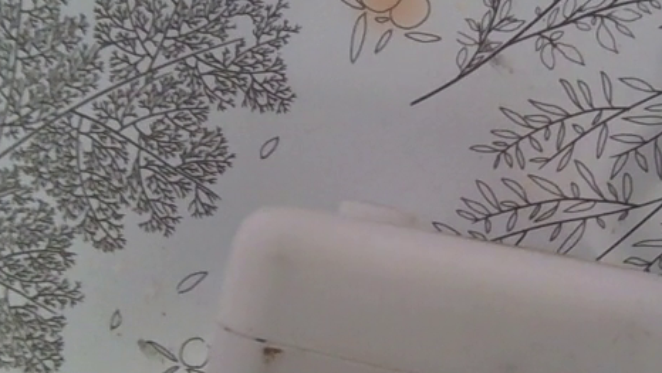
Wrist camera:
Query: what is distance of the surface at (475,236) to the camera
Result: 120 millimetres.
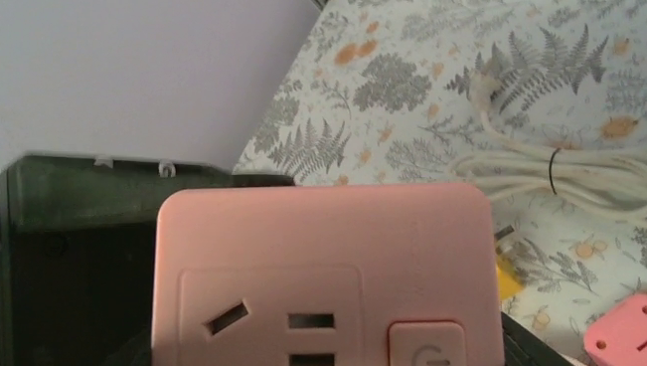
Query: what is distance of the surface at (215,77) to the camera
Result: 705 millimetres.
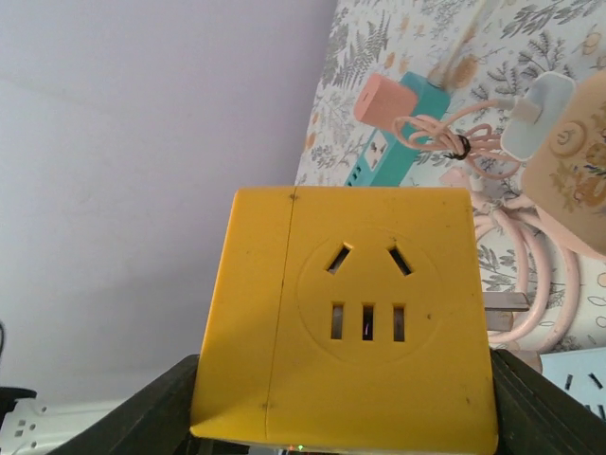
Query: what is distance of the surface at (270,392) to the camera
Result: 81 millimetres.
